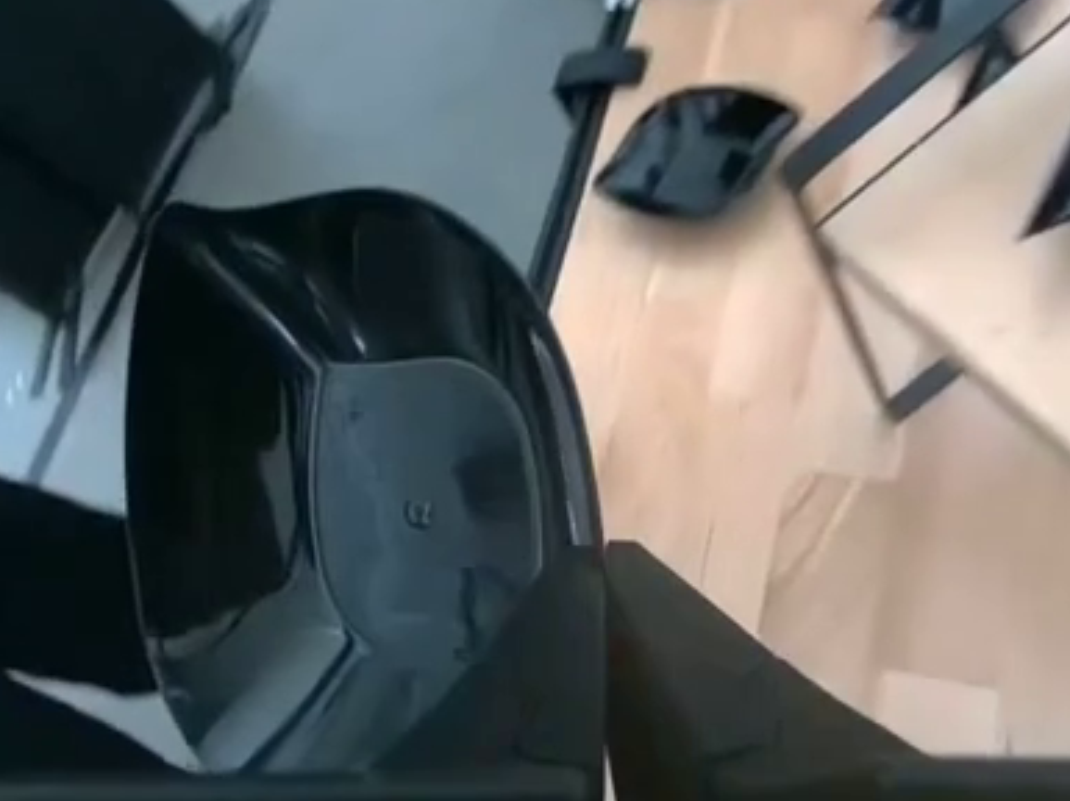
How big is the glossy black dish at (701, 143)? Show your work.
Physical size ≈ 7.8 cm
Opposite edges: (653, 212), (740, 89)
Apparent size = √((740 - 653)² + (212 - 89)²) = 151 px
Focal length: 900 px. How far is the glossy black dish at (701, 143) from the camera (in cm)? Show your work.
Distance from the camera = focal length × physical size / apparent size = 900 × 7.8 / 151 = 46.5 cm
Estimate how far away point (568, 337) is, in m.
0.491
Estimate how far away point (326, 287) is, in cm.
14.3
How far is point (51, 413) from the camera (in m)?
2.150
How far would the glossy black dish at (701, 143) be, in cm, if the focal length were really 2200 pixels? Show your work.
Distance from the camera = focal length × physical size / apparent size = 2200 × 7.8 / 151 = 113.6 cm
